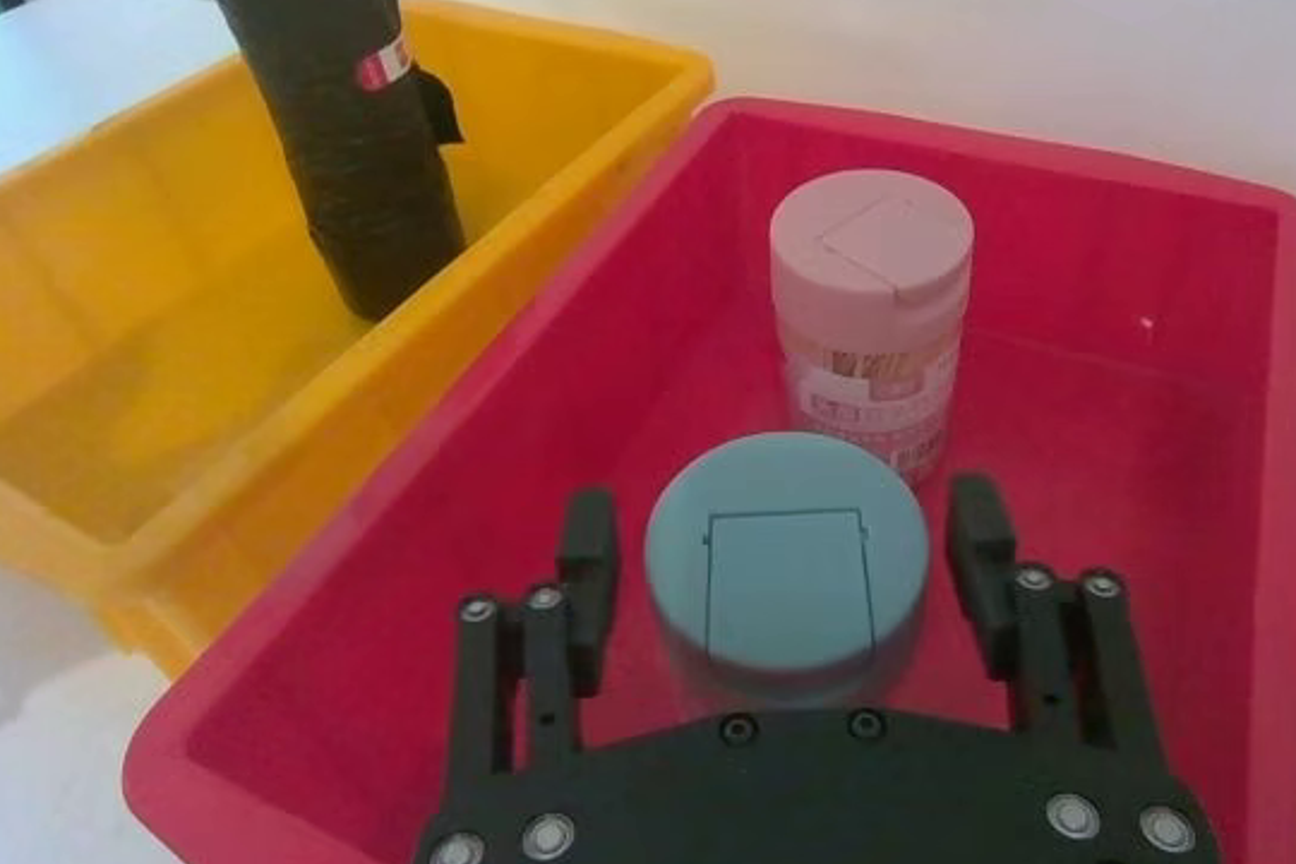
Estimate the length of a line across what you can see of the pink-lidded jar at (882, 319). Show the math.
True size: about 4.7 cm
Endpoints: (773, 300), (962, 334)
Size in the image = sqrt((962 - 773)^2 + (334 - 300)^2) = 192 px
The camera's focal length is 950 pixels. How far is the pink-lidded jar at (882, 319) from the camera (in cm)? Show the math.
Depth = focal length * true size / size in the image = 950 * 4.7 / 192 = 23.3 cm
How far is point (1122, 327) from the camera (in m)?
0.290
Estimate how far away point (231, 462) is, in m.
0.202
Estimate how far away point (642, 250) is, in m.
0.267
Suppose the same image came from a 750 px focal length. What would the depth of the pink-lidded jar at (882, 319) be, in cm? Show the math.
Depth = focal length * true size / size in the image = 750 * 4.7 / 192 = 18.4 cm
